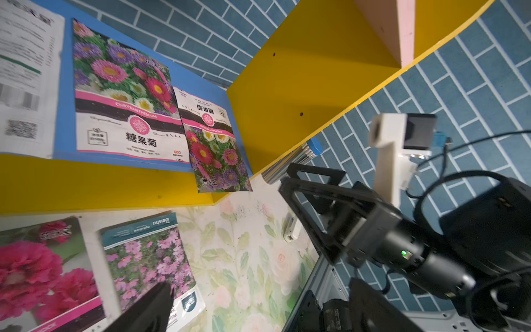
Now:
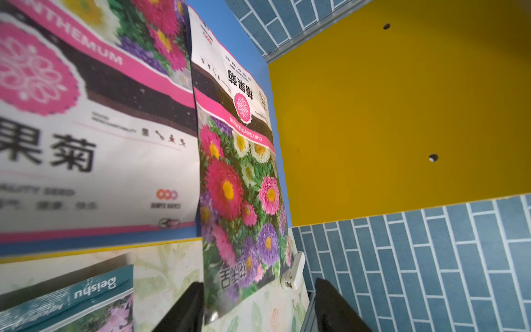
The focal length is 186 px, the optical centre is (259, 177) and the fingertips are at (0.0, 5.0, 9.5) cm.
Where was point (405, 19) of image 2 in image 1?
[280, 48]
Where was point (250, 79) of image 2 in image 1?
[211, 104]
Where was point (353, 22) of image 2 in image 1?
[259, 56]
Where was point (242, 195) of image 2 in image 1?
[212, 156]
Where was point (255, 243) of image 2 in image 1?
[221, 175]
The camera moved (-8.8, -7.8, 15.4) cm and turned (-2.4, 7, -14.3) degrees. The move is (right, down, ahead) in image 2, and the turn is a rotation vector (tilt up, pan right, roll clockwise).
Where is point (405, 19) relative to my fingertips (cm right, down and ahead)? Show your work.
In image 1: (280, 48)
Lens distortion: small
Corrected for the turn = (280, 48) rotated by (2.4, -7, 14.3) degrees = (290, 45)
Parallax in x = 290 - 405 = -115 px
Pixels from centre = 290 - 259 = 31 px
Depth = (focal length × move right - pixels from centre × move ahead) / parallax = (186 × (-8.8) - 31 × 15.4) / (-115) = (-1636.8 - 477.4) / (-115) = -2114.2 / (-115) = 18.4 cm
Right of the camera ≈ 14.4 cm
Down from the camera ≈ -14.6 cm
Offset = (right, down, depth) - fingertips = (14.4, -14.6, 18.4) - (0.0, 5.0, 9.5) = (14.4, -19.6, 8.9) cm
Would closing now pinch that exact spot? no
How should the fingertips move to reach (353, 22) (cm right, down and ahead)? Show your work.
In image 1: (259, 56)
Lens distortion: small
Corrected for the turn = (259, 56) rotated by (2.4, -7, 14.3) degrees = (268, 46)
Parallax in x = 268 - 353 = -85 px
Pixels from centre = 268 - 259 = 9 px
Depth = (focal length × move right - pixels from centre × move ahead) / parallax = (186 × (-8.8) - 9 × 15.4) / (-85) = (-1636.8 - 138.6) / (-85) = -1775.4 / (-85) = 20.9 cm
Right of the camera ≈ 10.5 cm
Down from the camera ≈ -16.3 cm
Offset = (right, down, depth) - fingertips = (10.5, -16.3, 20.9) - (0.0, 5.0, 9.5) = (10.5, -21.3, 11.4) cm
Would closing now pinch that exact spot? no
